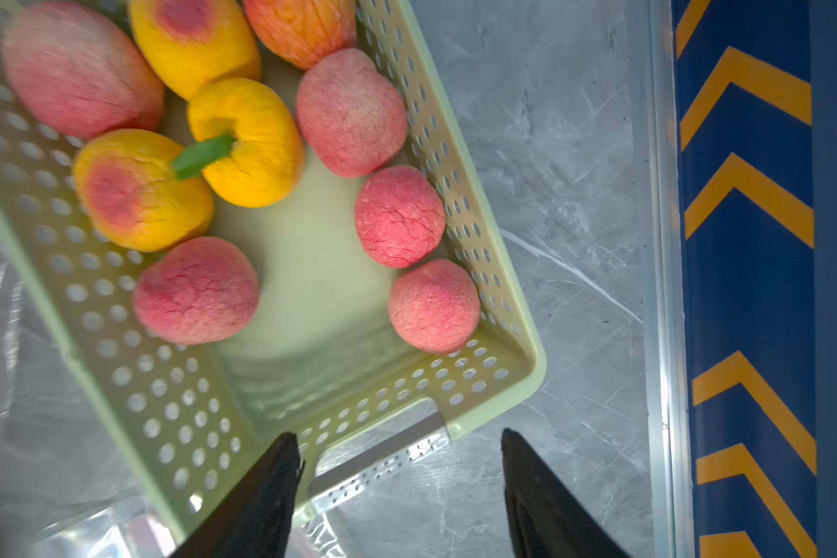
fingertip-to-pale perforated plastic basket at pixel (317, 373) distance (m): 0.158
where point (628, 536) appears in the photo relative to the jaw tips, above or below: below
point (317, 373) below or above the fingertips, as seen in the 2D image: above
